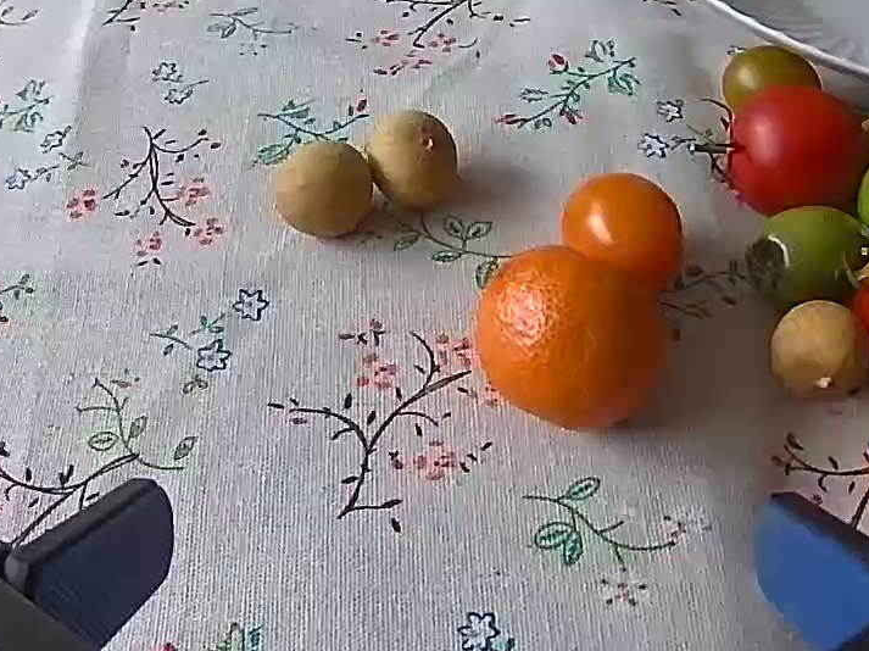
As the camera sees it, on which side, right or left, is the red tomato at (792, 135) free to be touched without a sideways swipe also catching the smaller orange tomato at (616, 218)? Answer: right
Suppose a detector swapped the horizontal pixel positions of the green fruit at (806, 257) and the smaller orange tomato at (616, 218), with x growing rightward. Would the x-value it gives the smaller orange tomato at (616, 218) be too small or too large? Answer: too large
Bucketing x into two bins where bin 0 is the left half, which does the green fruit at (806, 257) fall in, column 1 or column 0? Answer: column 1
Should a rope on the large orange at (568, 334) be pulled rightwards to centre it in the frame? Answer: no
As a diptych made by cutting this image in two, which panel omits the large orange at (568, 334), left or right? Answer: left
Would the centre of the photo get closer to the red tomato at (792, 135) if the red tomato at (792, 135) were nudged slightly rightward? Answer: no
